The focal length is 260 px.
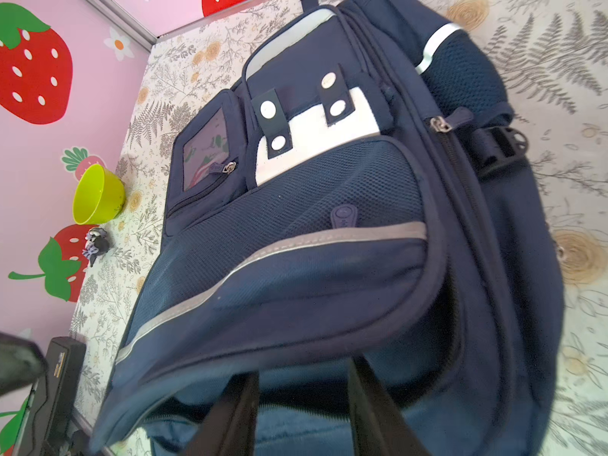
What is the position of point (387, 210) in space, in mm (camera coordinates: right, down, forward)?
(43, -8, 131)

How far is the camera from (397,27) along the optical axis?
218 millimetres

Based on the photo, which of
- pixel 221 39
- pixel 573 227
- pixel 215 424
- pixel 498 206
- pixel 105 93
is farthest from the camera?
pixel 105 93

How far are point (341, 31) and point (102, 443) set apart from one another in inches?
12.18

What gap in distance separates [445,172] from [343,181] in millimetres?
60

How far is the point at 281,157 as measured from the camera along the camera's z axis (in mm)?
218

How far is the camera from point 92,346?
0.472 meters

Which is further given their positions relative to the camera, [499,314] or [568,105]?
[568,105]

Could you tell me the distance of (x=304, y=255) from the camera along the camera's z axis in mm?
111

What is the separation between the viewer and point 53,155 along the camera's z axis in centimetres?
52.2

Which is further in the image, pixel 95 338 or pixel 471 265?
pixel 95 338

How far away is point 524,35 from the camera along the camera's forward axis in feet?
0.767

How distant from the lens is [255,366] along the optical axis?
0.082 m

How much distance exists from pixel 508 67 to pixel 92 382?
2.359ft

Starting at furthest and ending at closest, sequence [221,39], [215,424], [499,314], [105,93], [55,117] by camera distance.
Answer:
[105,93]
[55,117]
[221,39]
[499,314]
[215,424]

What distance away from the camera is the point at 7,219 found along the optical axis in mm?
480

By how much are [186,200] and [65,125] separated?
18.95 inches

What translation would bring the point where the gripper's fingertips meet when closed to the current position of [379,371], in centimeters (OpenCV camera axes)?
(3.7, 1.4, 2.5)

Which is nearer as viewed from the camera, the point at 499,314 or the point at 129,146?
the point at 499,314

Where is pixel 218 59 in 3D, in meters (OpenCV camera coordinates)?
(-0.156, -0.288, 0.458)

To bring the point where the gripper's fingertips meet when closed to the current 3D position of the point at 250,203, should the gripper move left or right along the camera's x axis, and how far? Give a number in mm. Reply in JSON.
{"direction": "left", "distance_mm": 39}

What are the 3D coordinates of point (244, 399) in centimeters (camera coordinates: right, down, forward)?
(-1.7, 4.6, 7.4)

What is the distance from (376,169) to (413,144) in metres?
0.040

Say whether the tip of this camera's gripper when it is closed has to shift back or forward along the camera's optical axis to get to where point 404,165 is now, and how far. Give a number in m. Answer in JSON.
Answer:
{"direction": "forward", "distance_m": 0.045}

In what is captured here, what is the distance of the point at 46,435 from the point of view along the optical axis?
1.431ft

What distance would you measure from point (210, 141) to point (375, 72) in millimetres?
195

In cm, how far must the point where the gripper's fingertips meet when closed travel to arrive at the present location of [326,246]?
4.5
